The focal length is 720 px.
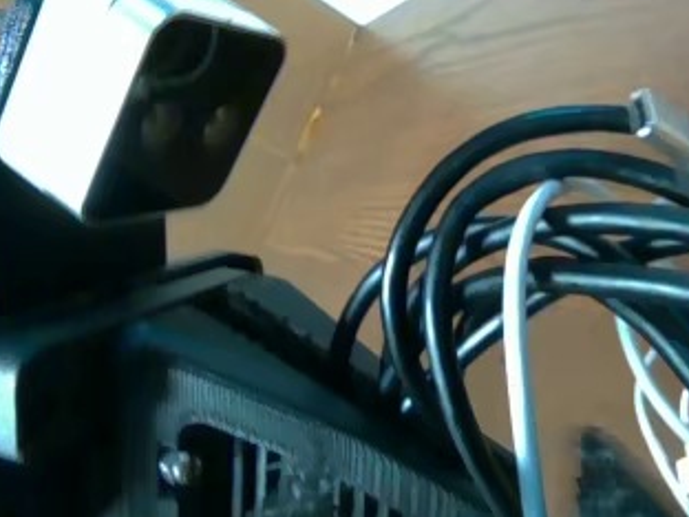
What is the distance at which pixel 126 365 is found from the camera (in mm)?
134

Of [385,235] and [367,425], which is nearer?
[367,425]

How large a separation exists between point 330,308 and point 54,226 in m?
0.53

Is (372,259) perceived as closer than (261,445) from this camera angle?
No

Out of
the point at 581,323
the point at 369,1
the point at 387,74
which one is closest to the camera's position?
the point at 581,323

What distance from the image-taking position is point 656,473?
28.9 centimetres

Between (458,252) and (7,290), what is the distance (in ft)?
0.28

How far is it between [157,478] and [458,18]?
65.4 cm

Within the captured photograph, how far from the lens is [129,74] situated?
12.1cm

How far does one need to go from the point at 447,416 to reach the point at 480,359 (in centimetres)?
32.4

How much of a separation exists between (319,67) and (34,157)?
35.53 inches

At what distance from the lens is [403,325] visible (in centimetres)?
12.9

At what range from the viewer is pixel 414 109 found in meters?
0.71

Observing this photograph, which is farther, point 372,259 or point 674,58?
point 372,259

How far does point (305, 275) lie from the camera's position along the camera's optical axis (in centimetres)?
77.1

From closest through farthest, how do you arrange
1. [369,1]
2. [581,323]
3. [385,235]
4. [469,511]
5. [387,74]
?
[469,511], [581,323], [385,235], [387,74], [369,1]

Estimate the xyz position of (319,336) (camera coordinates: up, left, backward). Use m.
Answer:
(-0.017, 0.005, -0.157)

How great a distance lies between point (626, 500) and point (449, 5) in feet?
2.40

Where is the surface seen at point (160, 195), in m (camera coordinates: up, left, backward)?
(0.012, 0.035, -0.143)

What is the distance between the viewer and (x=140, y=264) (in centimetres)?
17.0

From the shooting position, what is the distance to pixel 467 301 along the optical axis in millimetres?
122

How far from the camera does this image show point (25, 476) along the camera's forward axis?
13.1cm

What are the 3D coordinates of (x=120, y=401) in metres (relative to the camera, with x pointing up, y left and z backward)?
(-0.026, 0.040, -0.135)
